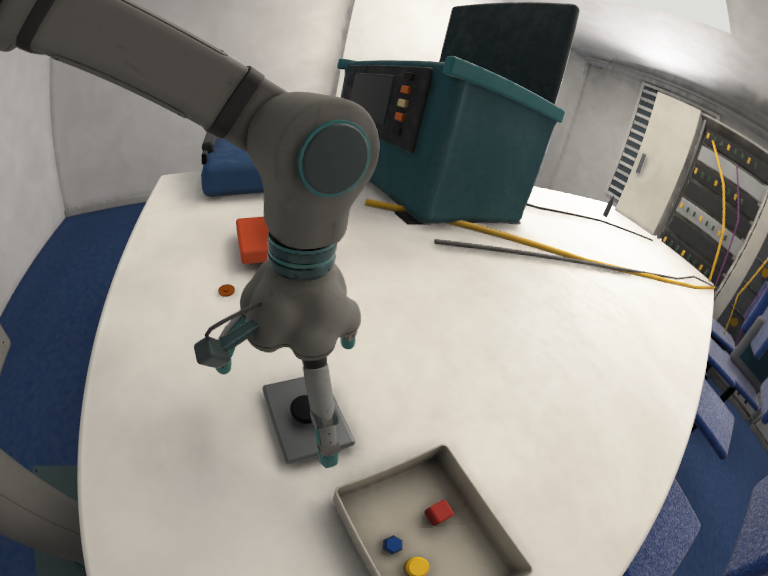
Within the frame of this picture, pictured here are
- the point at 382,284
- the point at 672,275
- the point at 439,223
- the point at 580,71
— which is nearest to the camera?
the point at 382,284

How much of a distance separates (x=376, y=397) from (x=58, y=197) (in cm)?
364.5

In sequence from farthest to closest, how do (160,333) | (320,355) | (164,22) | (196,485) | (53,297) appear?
(53,297)
(160,333)
(196,485)
(320,355)
(164,22)

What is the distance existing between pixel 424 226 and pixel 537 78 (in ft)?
2.79

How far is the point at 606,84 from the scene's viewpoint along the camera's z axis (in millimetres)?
3562

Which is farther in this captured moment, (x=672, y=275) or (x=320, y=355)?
(x=672, y=275)

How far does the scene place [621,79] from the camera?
327.6 centimetres

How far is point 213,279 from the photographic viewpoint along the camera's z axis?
23.54 inches

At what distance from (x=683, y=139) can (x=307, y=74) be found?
4.00m

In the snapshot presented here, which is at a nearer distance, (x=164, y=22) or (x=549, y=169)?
(x=164, y=22)

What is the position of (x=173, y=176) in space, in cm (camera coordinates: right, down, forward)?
(-90.7, -48.0, 104.7)

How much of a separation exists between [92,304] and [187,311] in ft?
5.25

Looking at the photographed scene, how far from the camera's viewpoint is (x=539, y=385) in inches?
21.05

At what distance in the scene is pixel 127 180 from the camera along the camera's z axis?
2171 mm

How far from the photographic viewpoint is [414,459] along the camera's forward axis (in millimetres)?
346

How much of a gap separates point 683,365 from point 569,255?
64.3cm

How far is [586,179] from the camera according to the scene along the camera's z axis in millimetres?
4500

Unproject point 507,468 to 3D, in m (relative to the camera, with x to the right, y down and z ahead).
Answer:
(0.188, 0.274, 0.385)

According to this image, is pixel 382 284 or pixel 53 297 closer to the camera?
pixel 382 284

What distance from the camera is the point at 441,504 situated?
307mm

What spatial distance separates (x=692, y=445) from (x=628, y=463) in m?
2.09

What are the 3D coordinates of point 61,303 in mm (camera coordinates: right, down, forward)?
(-2067, 99, 1184)

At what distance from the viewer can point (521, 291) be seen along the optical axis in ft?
2.65
